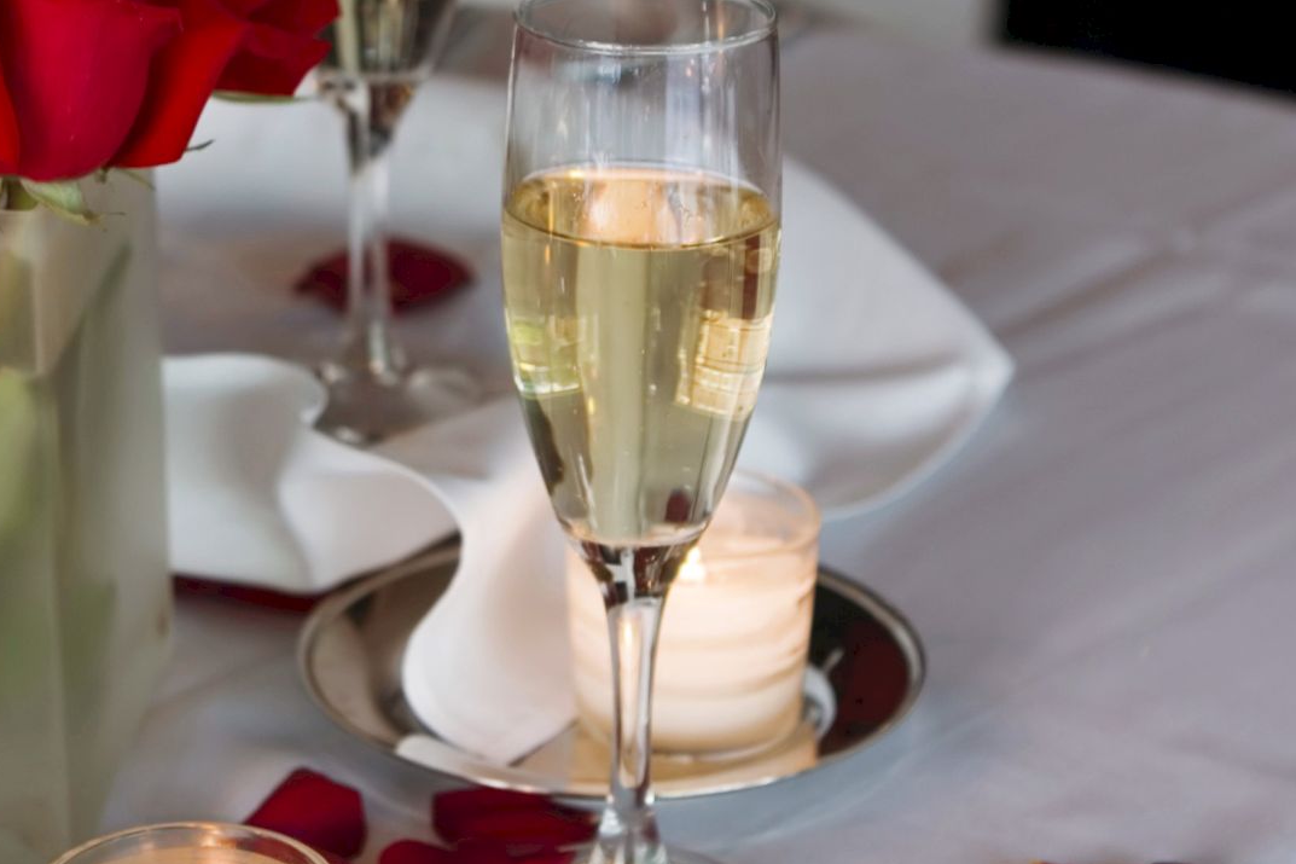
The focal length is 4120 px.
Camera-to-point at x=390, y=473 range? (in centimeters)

97.8 centimeters

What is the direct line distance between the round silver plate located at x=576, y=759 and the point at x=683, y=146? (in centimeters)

17.7 centimeters

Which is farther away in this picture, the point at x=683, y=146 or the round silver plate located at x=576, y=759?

The round silver plate located at x=576, y=759

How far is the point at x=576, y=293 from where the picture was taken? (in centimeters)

79.1 centimeters

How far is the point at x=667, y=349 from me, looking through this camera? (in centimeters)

79.4 centimeters

